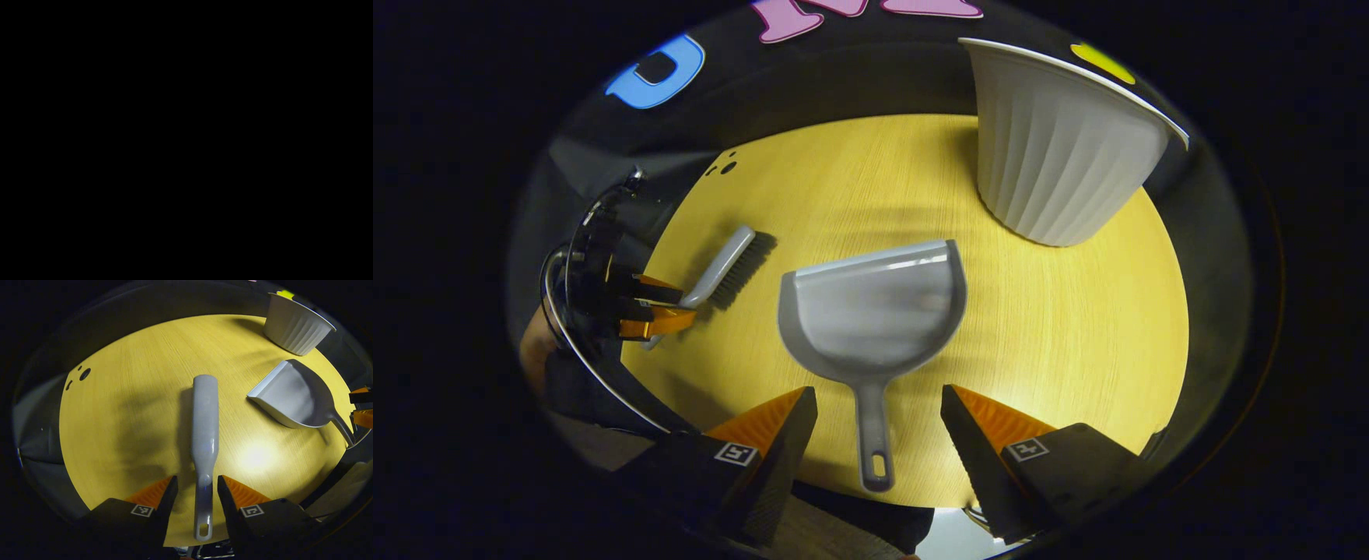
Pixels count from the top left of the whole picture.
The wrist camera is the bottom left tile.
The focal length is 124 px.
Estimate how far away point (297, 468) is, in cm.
16.2
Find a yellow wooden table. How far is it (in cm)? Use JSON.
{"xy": [136, 408], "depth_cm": 19.1}
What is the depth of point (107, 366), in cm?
21.7
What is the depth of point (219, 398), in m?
0.195
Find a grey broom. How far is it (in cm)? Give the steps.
Position in the image: (204, 435)
Edges: (192, 458), (216, 458)
Span in the image = 216 − 192 = 24 px
True span ≈ 2.5 cm
Depth = focal length × true span / span in the image = 124 × 2.5 / 24 = 12.9 cm
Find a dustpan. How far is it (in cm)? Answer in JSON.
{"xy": [291, 396], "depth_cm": 20.4}
